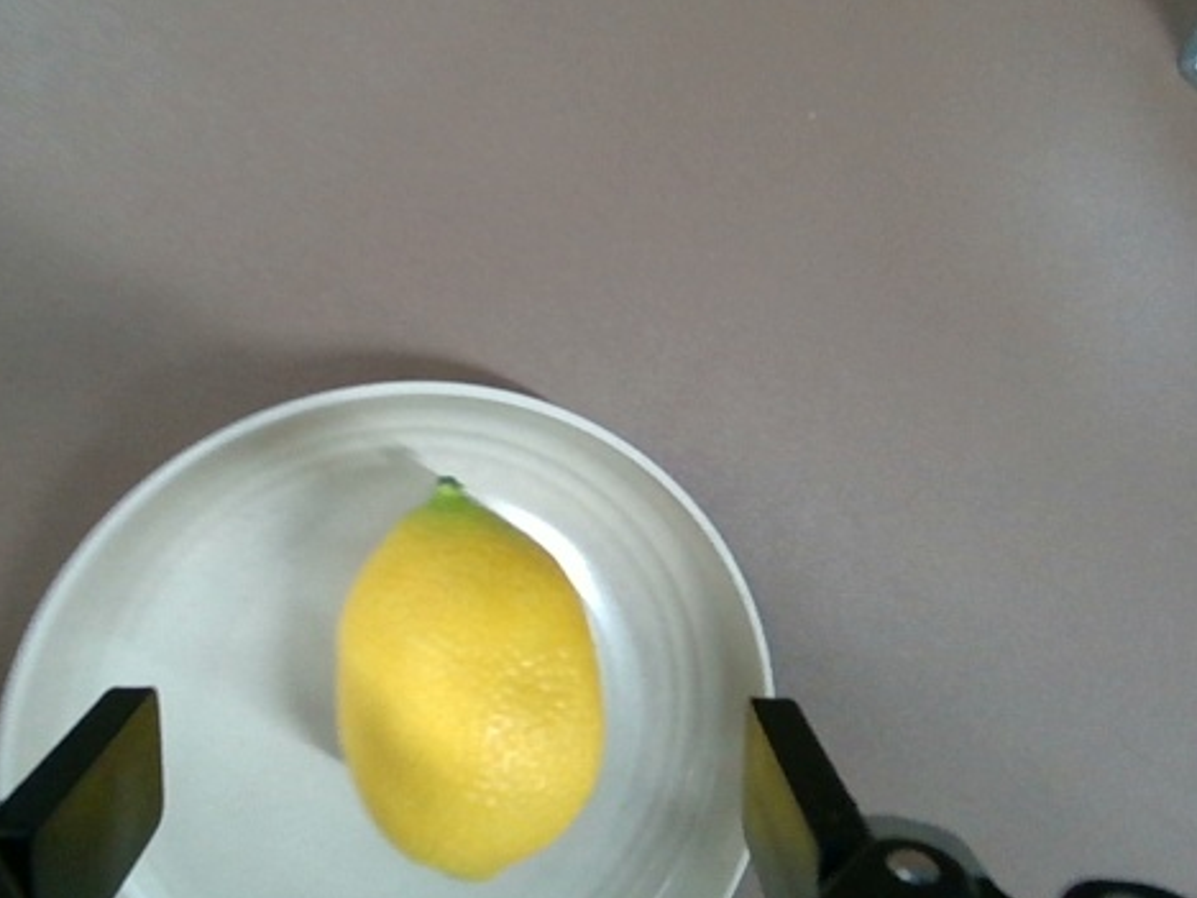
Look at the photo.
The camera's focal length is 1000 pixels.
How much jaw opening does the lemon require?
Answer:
Something like 73 millimeters.
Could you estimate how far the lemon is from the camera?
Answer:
Its depth is about 213 millimeters.
